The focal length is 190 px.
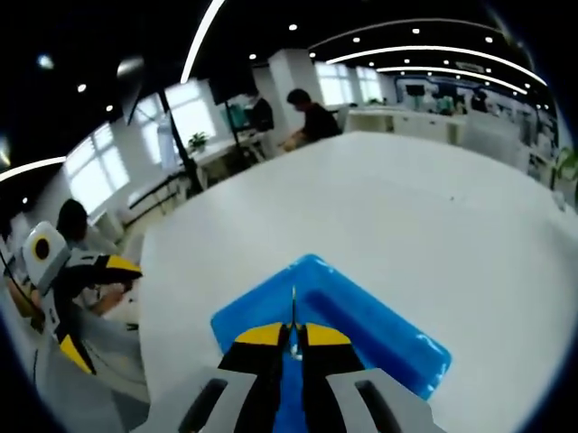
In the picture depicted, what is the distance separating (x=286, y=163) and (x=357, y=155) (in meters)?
0.251

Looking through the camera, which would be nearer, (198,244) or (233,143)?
(198,244)

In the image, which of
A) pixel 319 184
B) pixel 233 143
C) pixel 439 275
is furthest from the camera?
pixel 233 143

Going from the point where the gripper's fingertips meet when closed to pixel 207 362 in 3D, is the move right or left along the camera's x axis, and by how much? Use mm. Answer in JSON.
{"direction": "left", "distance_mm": 98}

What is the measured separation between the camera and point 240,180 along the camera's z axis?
630mm

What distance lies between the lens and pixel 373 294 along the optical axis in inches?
7.59

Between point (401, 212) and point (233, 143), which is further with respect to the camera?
point (233, 143)

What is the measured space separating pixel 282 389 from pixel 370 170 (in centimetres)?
49.8

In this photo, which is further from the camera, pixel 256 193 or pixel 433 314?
pixel 256 193

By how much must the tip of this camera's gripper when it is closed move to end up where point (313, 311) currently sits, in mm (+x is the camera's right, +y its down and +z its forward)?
(20, 26, 66)

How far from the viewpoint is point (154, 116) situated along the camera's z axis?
2.321 metres

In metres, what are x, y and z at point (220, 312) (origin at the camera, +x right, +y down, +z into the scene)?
(-0.065, 0.076, 0.156)

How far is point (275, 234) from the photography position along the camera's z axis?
0.328 metres

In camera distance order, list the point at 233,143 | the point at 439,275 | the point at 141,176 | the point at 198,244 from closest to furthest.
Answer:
the point at 439,275
the point at 198,244
the point at 233,143
the point at 141,176

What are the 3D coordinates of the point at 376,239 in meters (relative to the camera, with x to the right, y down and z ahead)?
(0.124, 0.014, 0.261)

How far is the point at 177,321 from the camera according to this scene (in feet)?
0.695

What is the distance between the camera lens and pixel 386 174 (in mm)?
429

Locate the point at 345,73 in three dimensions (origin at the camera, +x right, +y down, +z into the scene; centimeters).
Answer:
(138.7, -404.0, 355.8)

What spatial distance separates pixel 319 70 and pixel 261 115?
9.385 feet

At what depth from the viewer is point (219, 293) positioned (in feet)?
0.801

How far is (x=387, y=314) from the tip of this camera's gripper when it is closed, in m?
0.069

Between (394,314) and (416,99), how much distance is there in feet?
17.178

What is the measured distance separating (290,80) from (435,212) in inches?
141.73

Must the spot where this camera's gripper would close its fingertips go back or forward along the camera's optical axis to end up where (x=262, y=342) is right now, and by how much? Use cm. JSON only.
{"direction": "back", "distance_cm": 4.8}

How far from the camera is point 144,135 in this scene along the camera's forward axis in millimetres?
2354

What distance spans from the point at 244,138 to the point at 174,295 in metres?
1.966

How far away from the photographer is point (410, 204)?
0.308m
